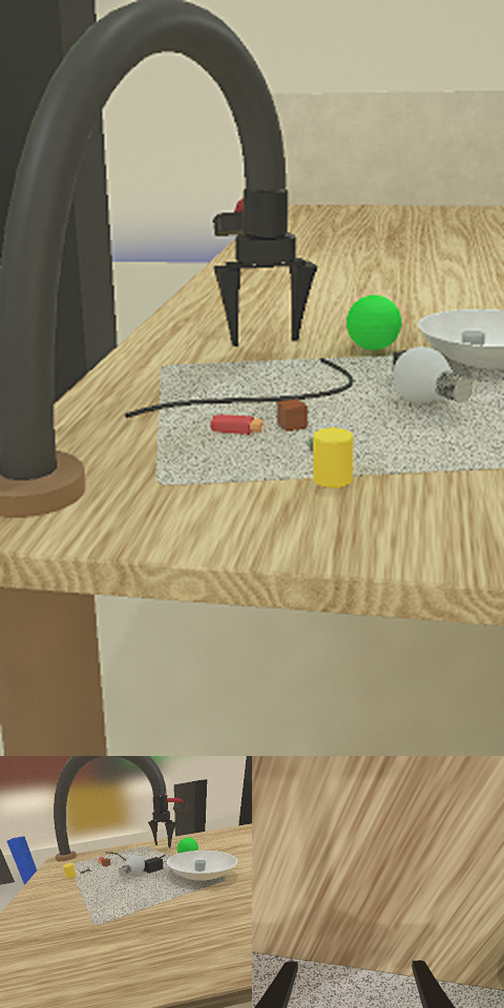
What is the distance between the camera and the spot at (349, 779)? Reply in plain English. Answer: About 0.121 metres from the camera.
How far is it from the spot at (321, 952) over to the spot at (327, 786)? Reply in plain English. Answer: Close to 0.102 metres.
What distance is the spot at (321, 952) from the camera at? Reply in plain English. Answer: Depth: 0.160 metres.
